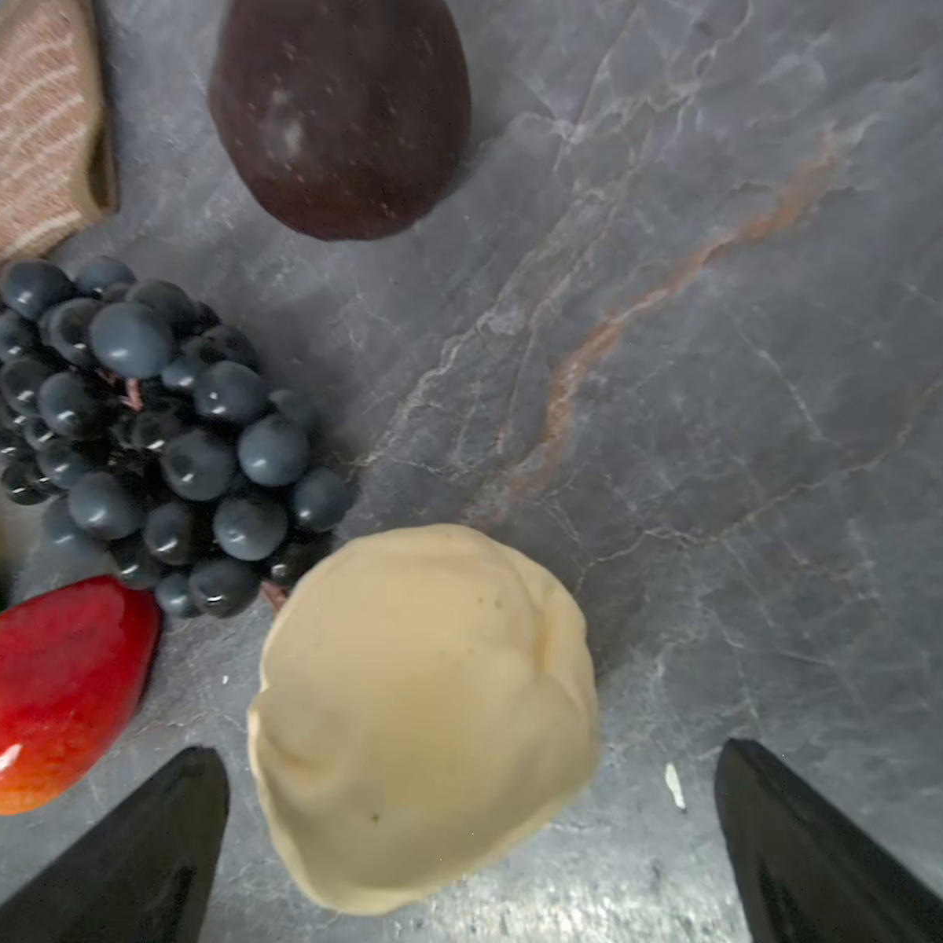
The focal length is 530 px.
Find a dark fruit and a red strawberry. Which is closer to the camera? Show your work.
Dark fruit: at (337, 83), depth ≈ 10.7 cm
Red strawberry: at (33, 689), depth ≈ 16.7 cm
Comparison: 10.7 < 16.7
Answer: dark fruit
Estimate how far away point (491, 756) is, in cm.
8.4
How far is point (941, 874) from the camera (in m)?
0.10
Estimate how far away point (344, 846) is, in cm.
8.3
